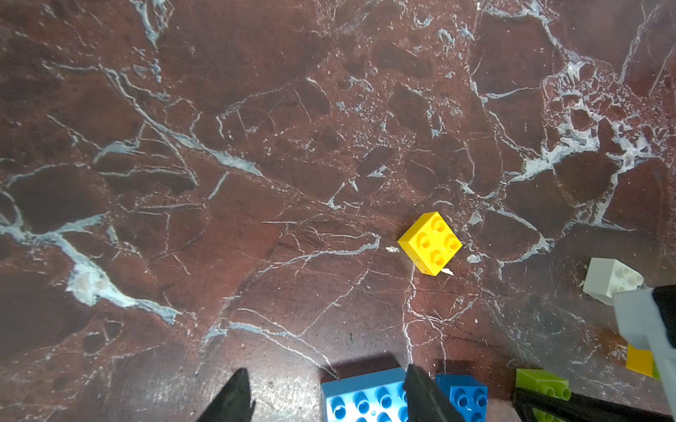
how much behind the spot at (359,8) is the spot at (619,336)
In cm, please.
Around 4.4 cm deeper.
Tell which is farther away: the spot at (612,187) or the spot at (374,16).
the spot at (612,187)
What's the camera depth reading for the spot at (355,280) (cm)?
Approximately 20.6 cm.
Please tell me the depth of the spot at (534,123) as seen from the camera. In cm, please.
Approximately 26.0 cm.
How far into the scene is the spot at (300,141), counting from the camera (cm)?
About 20.4 cm from the camera.
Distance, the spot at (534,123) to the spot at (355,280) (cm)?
Straight line: 21.2 cm.
